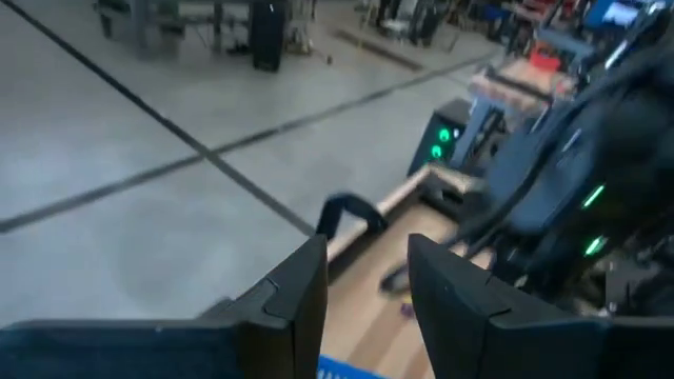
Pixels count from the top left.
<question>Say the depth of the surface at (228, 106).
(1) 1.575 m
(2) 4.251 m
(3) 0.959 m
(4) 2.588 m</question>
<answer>(4) 2.588 m</answer>
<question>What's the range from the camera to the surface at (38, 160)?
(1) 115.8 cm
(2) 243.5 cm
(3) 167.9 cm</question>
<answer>(3) 167.9 cm</answer>
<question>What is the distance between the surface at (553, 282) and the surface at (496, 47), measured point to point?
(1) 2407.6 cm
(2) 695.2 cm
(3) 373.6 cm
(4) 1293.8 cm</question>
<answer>(2) 695.2 cm</answer>
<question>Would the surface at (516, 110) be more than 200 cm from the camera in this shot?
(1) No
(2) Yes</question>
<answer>(1) No</answer>
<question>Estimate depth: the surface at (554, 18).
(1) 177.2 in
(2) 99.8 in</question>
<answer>(2) 99.8 in</answer>
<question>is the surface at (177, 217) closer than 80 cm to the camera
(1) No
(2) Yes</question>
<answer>(1) No</answer>
